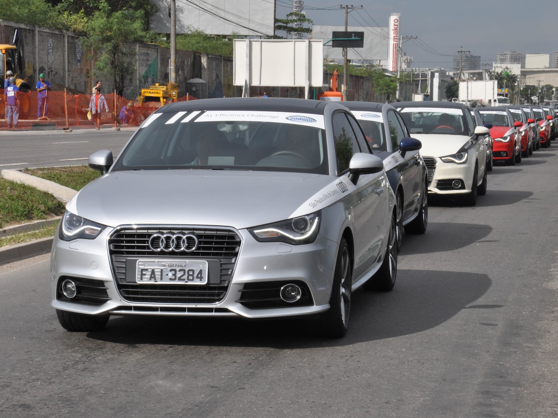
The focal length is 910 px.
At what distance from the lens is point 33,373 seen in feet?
17.0

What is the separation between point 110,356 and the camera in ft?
18.3

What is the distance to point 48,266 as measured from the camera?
9.07 meters

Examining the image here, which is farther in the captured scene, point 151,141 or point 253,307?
point 151,141

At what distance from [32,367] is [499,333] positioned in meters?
3.15

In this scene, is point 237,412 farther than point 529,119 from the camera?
No

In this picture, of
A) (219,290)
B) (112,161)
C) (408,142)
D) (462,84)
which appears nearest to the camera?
(219,290)

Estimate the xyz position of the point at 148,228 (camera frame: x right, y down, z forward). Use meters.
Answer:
(-0.77, 0.12, 5.35)

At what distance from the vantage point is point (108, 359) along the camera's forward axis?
217 inches

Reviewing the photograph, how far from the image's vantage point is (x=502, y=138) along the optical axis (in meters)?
25.5

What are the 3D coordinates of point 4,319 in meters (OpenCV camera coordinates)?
(-2.01, 0.81, 6.65)

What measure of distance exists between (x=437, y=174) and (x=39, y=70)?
37125 mm

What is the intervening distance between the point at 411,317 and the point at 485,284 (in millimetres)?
1694

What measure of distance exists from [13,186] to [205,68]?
5561cm

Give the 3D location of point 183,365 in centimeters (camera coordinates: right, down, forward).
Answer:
(-56, 92, 534)

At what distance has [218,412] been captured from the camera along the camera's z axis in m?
4.49

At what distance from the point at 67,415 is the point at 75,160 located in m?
15.2

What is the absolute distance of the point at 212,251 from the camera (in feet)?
17.5

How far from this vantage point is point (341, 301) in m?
5.89

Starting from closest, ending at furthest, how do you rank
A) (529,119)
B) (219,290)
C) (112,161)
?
(219,290)
(112,161)
(529,119)

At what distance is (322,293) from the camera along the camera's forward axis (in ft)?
18.4

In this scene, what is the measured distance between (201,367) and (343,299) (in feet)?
3.90
